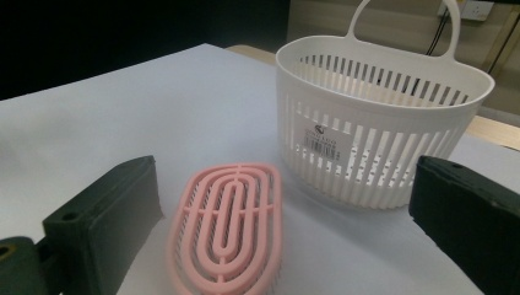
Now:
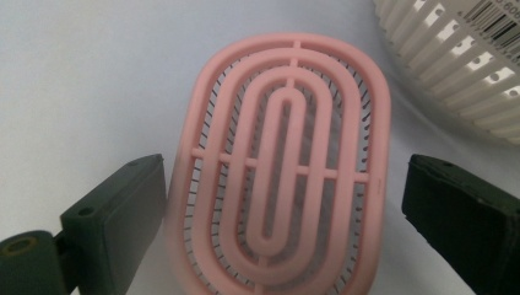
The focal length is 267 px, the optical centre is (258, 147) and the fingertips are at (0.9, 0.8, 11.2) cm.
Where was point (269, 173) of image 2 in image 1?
[225, 216]
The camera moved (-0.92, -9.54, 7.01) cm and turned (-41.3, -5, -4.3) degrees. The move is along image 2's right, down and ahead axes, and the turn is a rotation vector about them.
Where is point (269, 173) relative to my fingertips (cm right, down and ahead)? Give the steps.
In image 1: (225, 216)
Lens distortion: small
Without the rotation = (225, 216) rotated by (41.3, 5, 4.3) degrees = (250, 10)
Disparity in y = 10 - 173 = -163 px
Pixels from centre = 10 - 147 = -137 px
Depth = (focal length × move down - pixels from centre × move ahead) / disparity = (267 × (-9.54) - (-137) × 7.01) / (-163) = (-2547.18 - (-960.37)) / (-163) = -1586.81 / (-163) = 9.7 cm
Right of the camera = (x - centre x) × depth / focal length = (269 - 258) × 9.7 / 267 = 0.4 cm
Down from the camera = (y - centre y) × depth / focal length = (173 - 147) × 9.7 / 267 = 0.9 cm
Offset = (right, down, depth) - fingertips = (0.4, 0.9, 9.7) - (0.9, 0.8, 11.2) = (-0.5, 0.1, -1.5) cm
Between the fingers? yes
